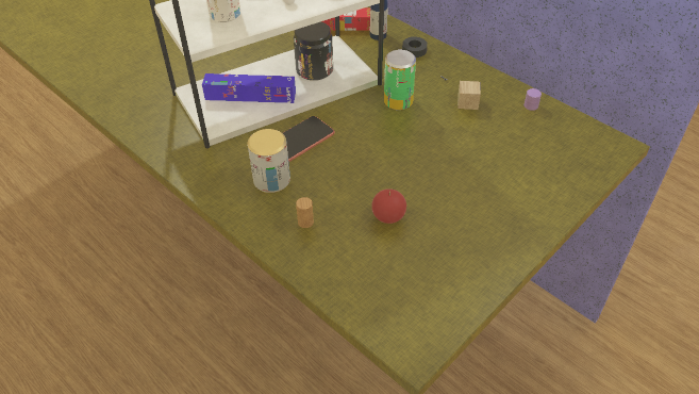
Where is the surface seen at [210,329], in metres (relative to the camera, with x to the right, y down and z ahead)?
(-0.448, 0.425, 2.191)

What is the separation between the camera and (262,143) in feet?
4.204

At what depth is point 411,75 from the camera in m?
1.445

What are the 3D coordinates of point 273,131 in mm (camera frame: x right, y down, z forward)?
(-146, -126, 1303)

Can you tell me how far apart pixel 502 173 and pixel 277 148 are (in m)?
0.462

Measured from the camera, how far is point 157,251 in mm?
2407

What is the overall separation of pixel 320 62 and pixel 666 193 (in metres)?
1.675

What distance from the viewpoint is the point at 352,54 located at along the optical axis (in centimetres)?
162.7

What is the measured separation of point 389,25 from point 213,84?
51.9 cm

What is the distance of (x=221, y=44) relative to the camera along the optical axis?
4.232 ft

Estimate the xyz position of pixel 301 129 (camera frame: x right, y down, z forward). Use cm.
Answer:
(-10.3, -14.6, 145.9)

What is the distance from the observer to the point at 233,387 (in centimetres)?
205.6

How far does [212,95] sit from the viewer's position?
1.503 metres

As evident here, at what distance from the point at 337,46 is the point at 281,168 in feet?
1.572

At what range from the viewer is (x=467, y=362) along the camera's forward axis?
2.100m

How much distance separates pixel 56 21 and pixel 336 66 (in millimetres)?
767

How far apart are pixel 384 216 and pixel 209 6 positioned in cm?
53.6

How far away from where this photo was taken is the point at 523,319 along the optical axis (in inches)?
86.63
